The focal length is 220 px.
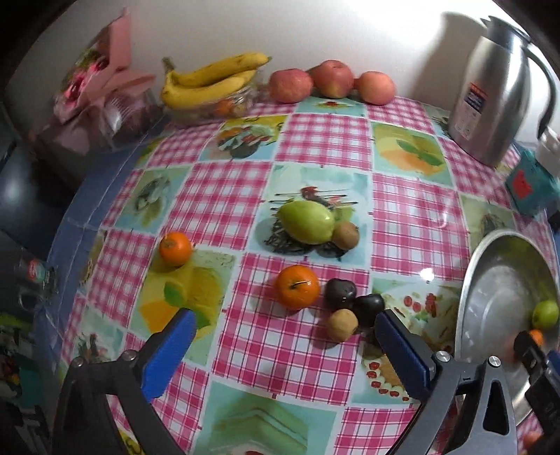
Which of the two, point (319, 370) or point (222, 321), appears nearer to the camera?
point (319, 370)

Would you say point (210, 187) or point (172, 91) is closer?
point (210, 187)

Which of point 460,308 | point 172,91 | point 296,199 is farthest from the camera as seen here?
point 172,91

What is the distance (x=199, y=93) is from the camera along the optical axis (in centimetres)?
28.7

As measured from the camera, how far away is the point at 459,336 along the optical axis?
11.7 centimetres

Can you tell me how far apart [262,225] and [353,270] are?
104mm

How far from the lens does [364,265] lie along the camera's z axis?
0.190 m

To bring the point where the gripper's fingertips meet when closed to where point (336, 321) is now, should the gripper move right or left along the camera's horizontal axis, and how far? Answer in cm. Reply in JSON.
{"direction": "right", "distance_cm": 4.1}

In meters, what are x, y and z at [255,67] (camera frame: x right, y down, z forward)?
(-0.052, -0.328, 0.289)

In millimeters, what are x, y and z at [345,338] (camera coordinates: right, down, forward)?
(48, 71, 152)

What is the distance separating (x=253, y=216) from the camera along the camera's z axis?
0.231 metres

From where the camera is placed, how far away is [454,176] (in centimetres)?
21.4

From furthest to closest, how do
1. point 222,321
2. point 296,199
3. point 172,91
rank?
point 172,91 → point 296,199 → point 222,321

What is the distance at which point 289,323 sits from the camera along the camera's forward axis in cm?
17.9

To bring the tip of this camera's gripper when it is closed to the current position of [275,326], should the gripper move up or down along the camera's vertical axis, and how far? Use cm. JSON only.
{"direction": "down", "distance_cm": 3.5}

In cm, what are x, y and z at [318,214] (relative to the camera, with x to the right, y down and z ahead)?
(3.0, -2.7, 18.1)

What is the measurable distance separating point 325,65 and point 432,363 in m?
0.427

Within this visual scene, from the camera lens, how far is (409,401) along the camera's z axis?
5.05 inches

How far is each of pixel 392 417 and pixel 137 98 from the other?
680 millimetres

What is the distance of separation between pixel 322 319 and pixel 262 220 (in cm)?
11.8

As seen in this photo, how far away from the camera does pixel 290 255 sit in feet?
0.675

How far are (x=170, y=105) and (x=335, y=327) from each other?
0.437m

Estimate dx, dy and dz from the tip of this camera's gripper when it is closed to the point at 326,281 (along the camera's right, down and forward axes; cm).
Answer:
(3.8, -0.3, 5.9)

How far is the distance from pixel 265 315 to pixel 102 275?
259 mm

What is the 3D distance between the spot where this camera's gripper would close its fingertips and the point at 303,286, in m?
0.036

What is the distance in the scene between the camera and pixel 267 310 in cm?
18.7
